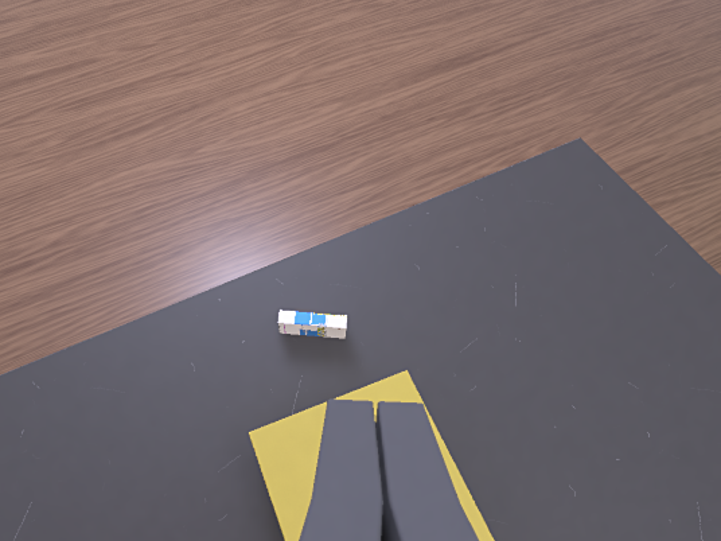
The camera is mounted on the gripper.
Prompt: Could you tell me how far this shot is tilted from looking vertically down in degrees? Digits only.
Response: 32

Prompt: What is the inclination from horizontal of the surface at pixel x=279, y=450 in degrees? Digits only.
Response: 0

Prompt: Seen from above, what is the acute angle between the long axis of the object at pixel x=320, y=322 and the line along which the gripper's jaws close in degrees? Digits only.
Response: 3

